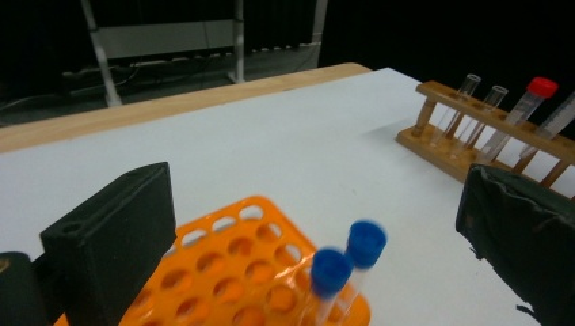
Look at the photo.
Operator: Before I do anything, I need to know how wide the blue cap at pixel (368, 237) is. [millimeters] Answer in a sentence.
Robot: For the blue cap at pixel (368, 237), the width is 15 millimeters.
Operator: Not the pixel distance, the real one: how far is the red cap at pixel (541, 86) from the blue cap at pixel (368, 237) in millimeters? Answer in a sentence.
Robot: The direct distance between the red cap at pixel (541, 86) and the blue cap at pixel (368, 237) works out to 275 millimeters.
Operator: The blue cap at pixel (368, 237) is how far from the camera in millimeters? Answer in a sentence.
Robot: From where the picture was taken, the blue cap at pixel (368, 237) is about 128 millimeters away.
